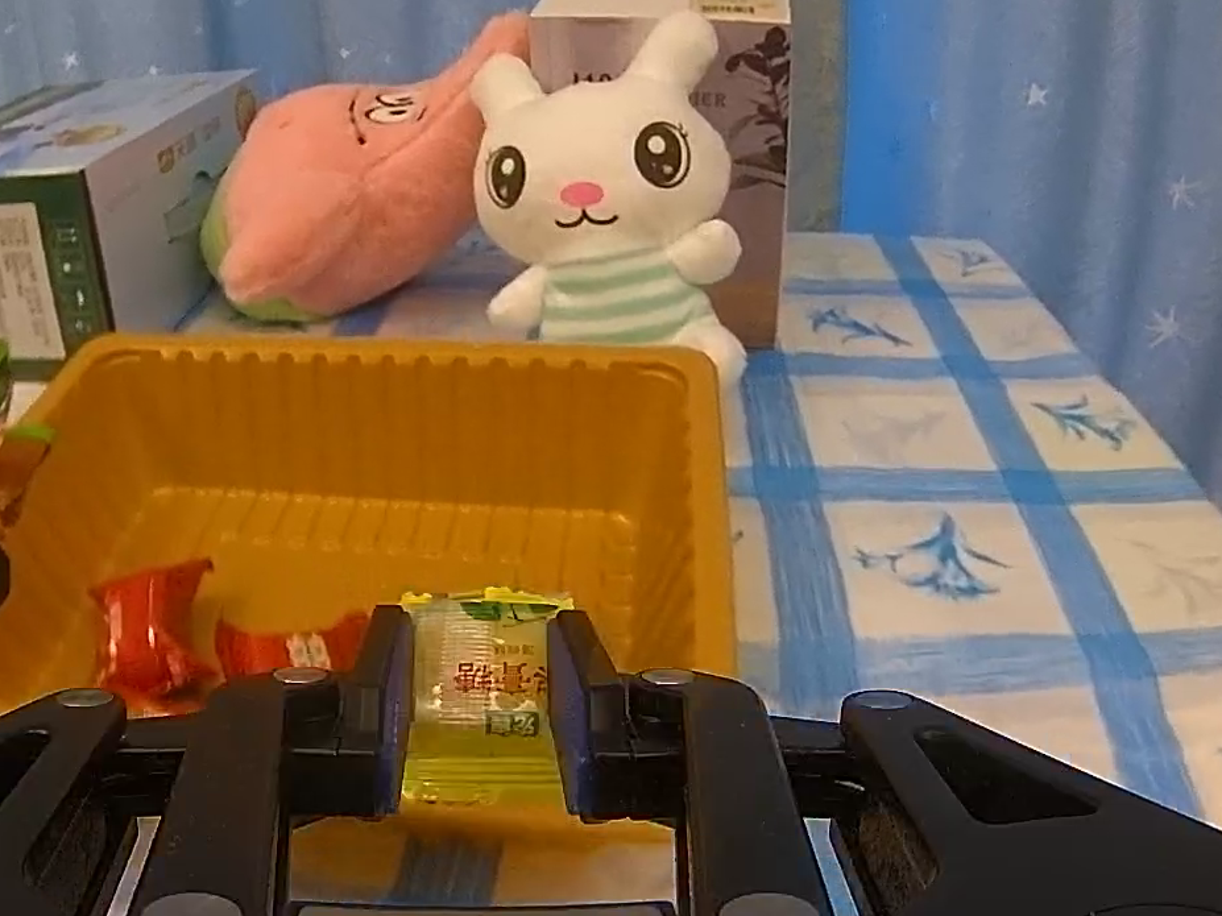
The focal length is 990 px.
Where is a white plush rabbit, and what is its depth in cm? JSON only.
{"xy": [601, 185], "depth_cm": 43.1}
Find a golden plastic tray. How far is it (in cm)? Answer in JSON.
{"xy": [338, 476], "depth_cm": 42.0}
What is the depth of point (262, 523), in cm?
41.3
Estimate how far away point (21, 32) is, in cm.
91.4
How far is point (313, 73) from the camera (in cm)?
82.2
